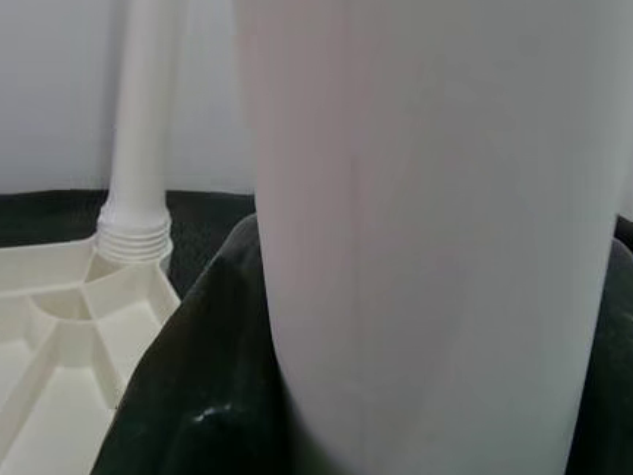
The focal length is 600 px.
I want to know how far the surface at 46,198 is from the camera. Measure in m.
0.506 metres

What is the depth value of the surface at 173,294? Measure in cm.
39.1 centimetres

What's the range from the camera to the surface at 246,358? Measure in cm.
5.9 centimetres

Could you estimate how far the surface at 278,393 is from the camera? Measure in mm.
62 millimetres

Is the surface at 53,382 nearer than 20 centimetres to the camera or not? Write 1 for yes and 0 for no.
0

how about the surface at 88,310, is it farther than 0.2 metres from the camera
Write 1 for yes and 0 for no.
1

